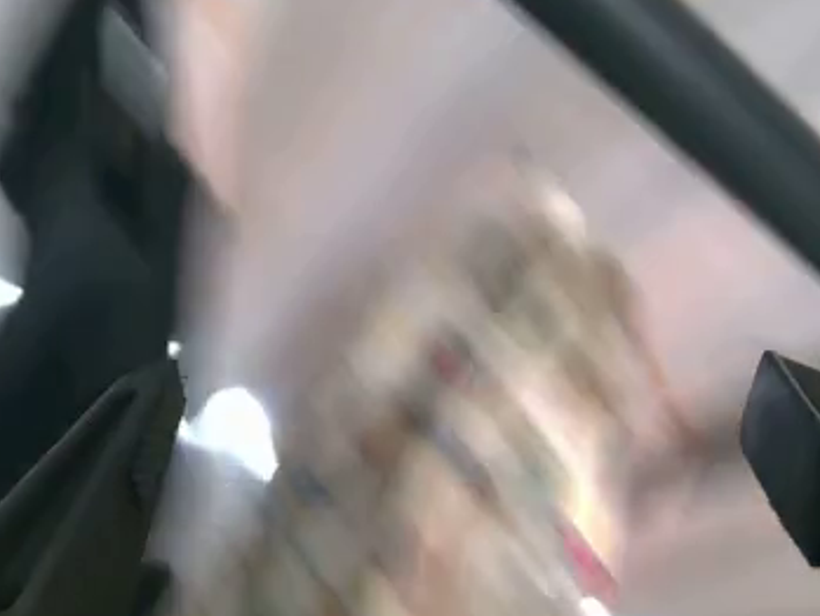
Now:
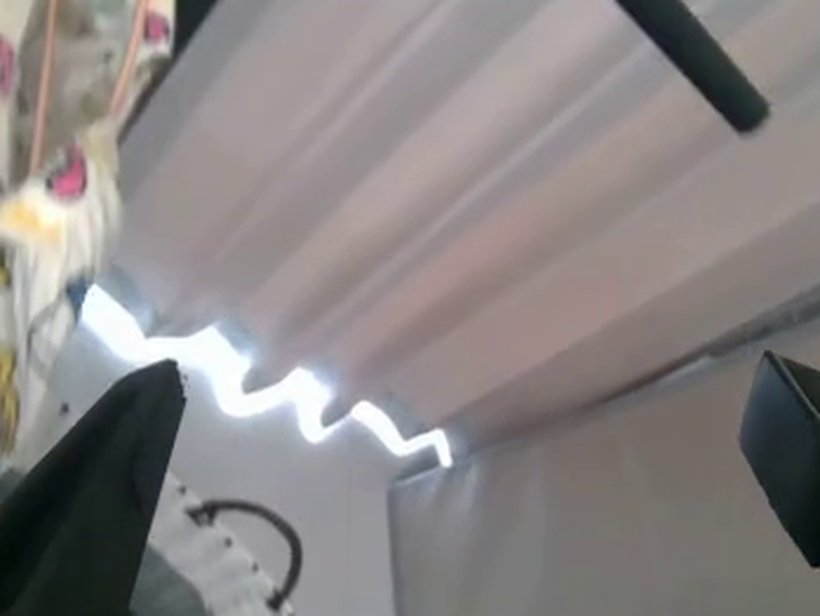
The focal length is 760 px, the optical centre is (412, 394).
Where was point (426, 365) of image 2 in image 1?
[669, 569]
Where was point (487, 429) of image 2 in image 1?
out of view
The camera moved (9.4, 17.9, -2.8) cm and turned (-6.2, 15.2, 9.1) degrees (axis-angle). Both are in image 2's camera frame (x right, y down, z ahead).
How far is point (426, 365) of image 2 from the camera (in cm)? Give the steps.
Same point in image 1: (669, 569)
Lens distortion: small
Corrected for the turn = (669, 569) rotated by (6.2, -15.2, -9.1) degrees = (473, 453)
Disparity in y = 453 - 365 = 88 px
Pixels from centre = 453 - 394 = 59 px
Depth = (focal length * move down - pixels from centre * move ahead) / disparity = (760 * 17.9 - 59 * (-2.8)) / 88 = (13604 - (-165.2)) / 88 = 13769.2 / 88 = 156.5 cm
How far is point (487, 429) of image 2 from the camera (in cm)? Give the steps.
Same point in image 1: out of view, so can't triangulate
Estimated depth ≈ 164.3 cm
